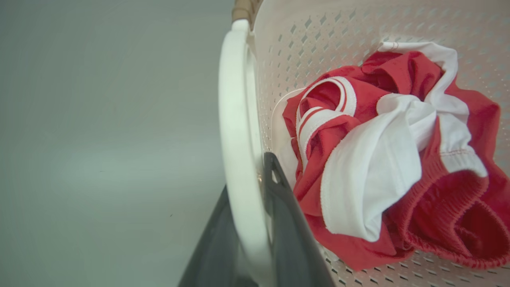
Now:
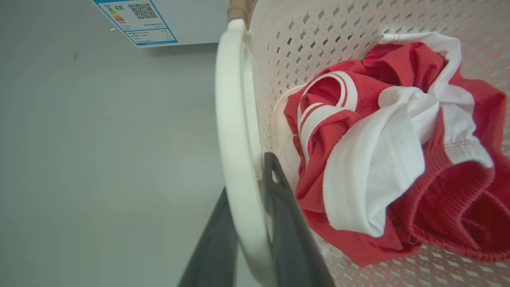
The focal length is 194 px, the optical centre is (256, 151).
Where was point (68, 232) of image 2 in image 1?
[113, 81]
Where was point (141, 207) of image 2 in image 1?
[157, 65]
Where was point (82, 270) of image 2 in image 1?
[122, 100]
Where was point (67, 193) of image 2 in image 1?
[111, 59]
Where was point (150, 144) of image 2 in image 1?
[160, 31]
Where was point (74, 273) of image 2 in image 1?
[118, 102]
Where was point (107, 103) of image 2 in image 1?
[132, 9]
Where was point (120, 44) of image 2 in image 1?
out of view
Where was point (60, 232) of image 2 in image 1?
[108, 81]
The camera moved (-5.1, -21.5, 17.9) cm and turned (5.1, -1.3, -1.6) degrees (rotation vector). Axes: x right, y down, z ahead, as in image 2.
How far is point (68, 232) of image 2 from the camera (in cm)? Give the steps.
Match in image 1: (113, 81)
Lens distortion: too large to triangulate
Depth ≈ 21.8 cm
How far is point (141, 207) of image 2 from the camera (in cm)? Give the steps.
Match in image 1: (157, 65)
Lens distortion: small
Without the rotation = (157, 65) rotated by (-5.1, 1.3, 1.6) degrees = (168, 83)
Parallax in y = 83 - 207 = -124 px
Pixels from centre = 83 - 151 = -68 px
Depth = (focal length * move down - pixels from centre * move ahead) / parallax = (194 * (-21.5) - (-68) * 17.9) / (-124) = (-4171 - (-1217.2)) / (-124) = -2953.8 / (-124) = 23.8 cm
